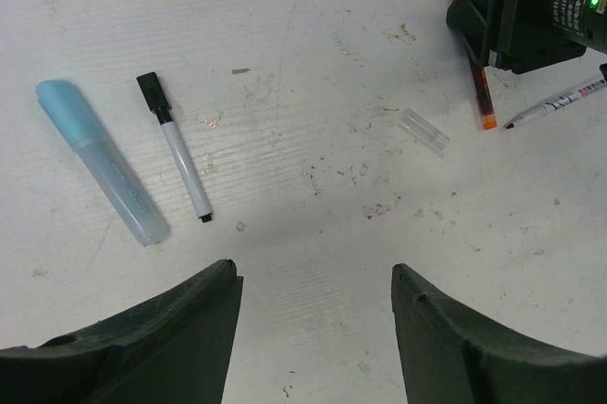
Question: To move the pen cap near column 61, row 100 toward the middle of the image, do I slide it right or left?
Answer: Right

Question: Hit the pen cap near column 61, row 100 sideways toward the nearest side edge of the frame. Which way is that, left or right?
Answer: Left

